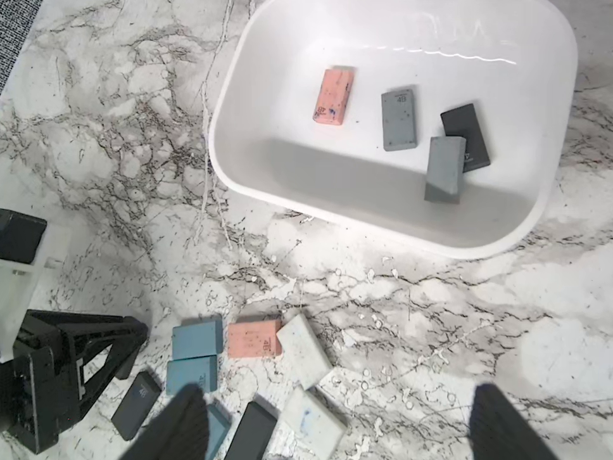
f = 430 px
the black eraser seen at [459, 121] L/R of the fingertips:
right
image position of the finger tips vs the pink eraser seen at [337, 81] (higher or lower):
lower
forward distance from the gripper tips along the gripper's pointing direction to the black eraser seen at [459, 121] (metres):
0.24
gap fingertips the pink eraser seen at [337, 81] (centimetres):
30
